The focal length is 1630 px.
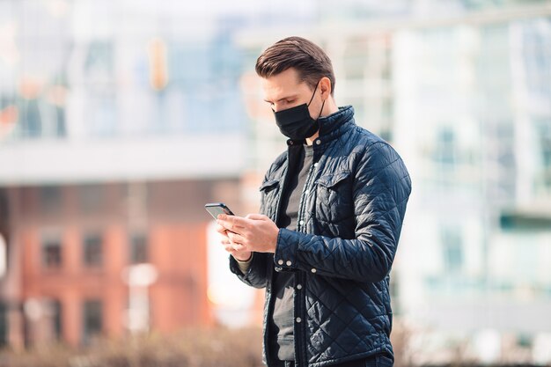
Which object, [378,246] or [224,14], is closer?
[378,246]

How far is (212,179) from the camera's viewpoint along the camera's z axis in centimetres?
3071

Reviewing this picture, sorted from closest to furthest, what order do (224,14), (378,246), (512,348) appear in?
(378,246), (512,348), (224,14)

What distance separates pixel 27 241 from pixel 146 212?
298 cm

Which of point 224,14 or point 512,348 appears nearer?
point 512,348

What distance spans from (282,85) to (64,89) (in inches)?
1036

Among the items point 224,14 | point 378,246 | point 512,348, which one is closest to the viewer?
point 378,246

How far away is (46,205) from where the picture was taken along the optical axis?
32.1 m

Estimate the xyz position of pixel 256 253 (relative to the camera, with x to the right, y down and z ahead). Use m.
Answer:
(-0.06, 0.21, 5.01)

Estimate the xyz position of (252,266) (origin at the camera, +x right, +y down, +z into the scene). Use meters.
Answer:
(-0.07, 0.25, 4.97)

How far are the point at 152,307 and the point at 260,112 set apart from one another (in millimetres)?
6091

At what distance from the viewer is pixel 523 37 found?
74.4 ft

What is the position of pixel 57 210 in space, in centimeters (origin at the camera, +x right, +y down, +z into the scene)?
(-435, 55, 3262)

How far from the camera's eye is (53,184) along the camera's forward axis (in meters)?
31.7

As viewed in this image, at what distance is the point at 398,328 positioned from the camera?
1469cm

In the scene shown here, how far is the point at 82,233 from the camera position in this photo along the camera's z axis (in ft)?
109

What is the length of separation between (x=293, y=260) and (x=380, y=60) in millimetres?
21512

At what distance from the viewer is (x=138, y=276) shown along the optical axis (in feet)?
107

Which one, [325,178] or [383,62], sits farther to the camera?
[383,62]

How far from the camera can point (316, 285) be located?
4.58 meters

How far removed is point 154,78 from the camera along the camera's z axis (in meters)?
30.3

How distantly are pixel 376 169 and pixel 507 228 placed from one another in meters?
19.9

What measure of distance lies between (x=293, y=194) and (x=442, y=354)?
13.1 meters
